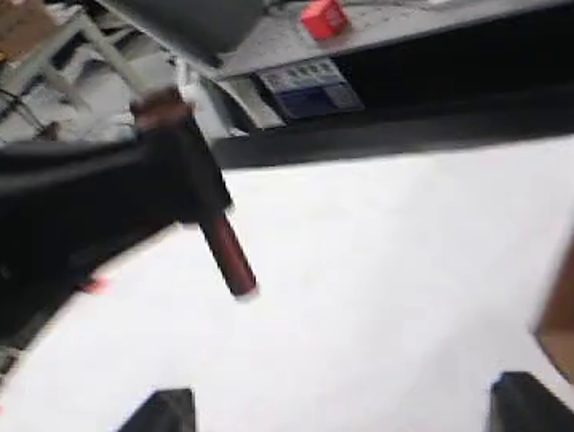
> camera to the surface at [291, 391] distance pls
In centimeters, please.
I'd say 47.1 cm.
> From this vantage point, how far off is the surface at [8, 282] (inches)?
Maybe 10.3 in.
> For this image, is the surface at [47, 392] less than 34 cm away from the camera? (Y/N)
N
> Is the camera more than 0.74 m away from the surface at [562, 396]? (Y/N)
N
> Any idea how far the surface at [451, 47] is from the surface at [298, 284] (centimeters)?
It's about 23.3 cm.
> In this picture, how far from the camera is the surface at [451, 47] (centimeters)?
61.6 cm.
